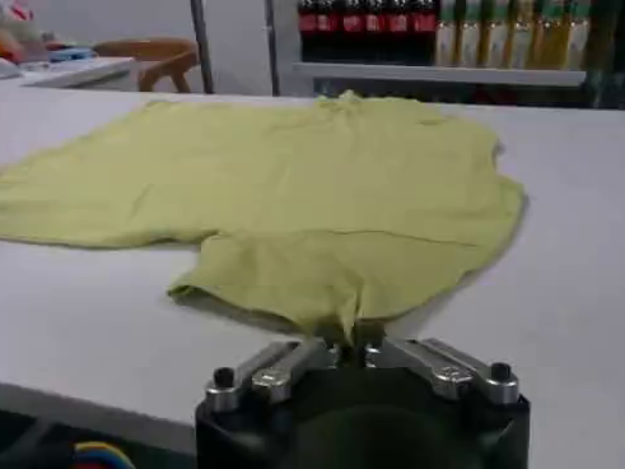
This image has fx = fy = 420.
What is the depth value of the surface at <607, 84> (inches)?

I'd estimate 41.7 in.

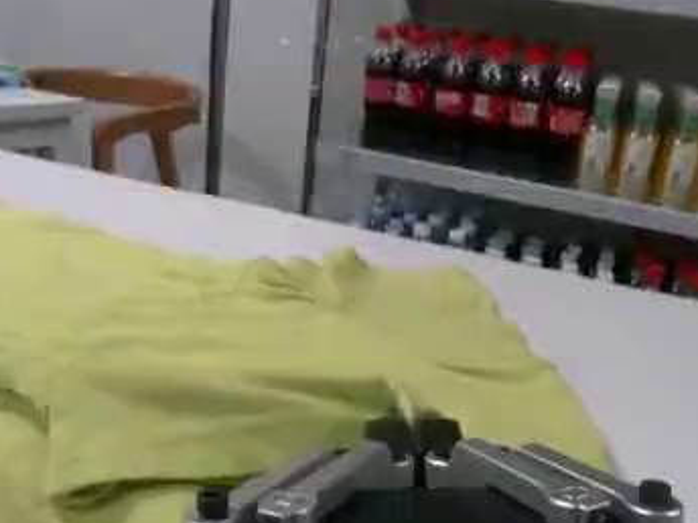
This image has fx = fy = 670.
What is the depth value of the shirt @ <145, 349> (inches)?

I'd estimate 13.8 in.

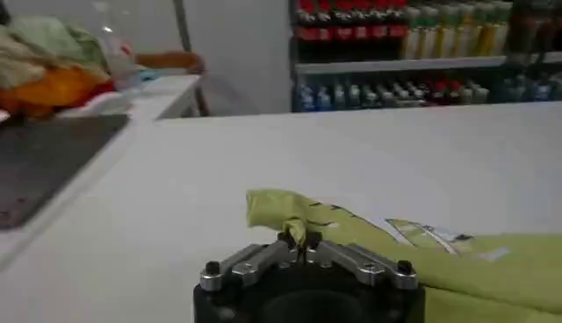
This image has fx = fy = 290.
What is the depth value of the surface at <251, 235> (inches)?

I'd estimate 12.6 in.

